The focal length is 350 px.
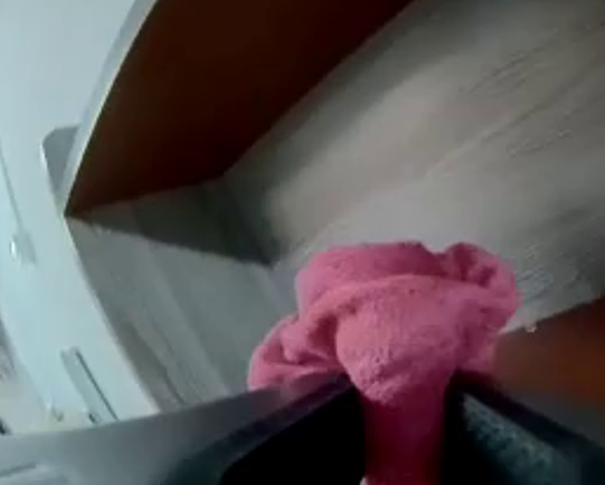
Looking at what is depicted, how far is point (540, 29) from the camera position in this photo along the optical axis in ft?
0.425

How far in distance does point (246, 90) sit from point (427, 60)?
10.5 cm

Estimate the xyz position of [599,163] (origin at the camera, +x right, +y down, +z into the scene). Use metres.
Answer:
(0.144, -0.036, 0.132)

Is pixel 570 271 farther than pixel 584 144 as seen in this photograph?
Yes

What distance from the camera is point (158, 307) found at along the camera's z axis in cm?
24.1

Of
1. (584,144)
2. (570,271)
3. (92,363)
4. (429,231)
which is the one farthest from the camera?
(92,363)

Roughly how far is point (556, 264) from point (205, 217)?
0.827 ft

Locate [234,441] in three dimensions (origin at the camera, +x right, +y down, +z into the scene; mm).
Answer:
(-14, 36, 64)

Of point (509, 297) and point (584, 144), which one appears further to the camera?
point (584, 144)

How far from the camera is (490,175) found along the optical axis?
0.563 ft

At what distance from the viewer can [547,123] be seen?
143 millimetres

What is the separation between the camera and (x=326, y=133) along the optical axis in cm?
23.3

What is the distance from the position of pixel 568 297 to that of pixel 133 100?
0.245 m

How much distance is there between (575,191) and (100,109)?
0.759 feet

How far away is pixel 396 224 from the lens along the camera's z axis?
221 millimetres

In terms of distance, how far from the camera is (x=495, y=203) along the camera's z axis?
0.574ft

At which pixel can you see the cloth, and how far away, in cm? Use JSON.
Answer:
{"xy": [391, 328], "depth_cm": 8.9}

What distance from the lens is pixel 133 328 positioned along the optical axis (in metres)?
0.225
